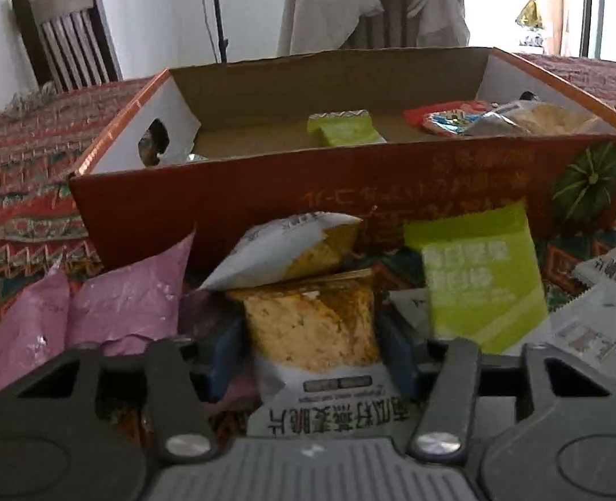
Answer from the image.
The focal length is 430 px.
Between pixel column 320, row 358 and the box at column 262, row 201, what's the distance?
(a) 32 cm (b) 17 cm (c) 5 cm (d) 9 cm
d

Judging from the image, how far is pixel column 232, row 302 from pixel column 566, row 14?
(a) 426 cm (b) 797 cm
a

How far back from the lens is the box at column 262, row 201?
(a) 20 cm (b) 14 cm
a

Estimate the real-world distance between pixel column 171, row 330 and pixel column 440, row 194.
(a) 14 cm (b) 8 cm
a

